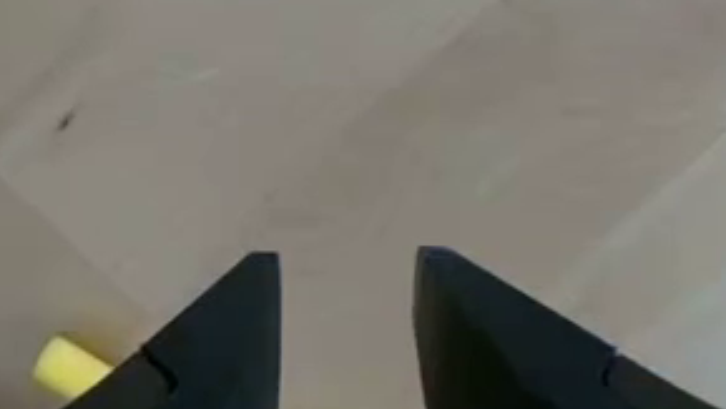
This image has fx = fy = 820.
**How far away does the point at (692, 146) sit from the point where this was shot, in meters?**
0.195 m, roughly.

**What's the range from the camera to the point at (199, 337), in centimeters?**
The camera is 7.6 cm from the point at (199, 337).

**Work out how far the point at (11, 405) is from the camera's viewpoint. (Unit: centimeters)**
Approximately 17.9 cm.

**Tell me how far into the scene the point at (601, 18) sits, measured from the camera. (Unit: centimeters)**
Approximately 18.3 cm.

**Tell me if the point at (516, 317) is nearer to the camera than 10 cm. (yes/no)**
yes

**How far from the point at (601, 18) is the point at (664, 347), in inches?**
My estimate is 3.2 in.

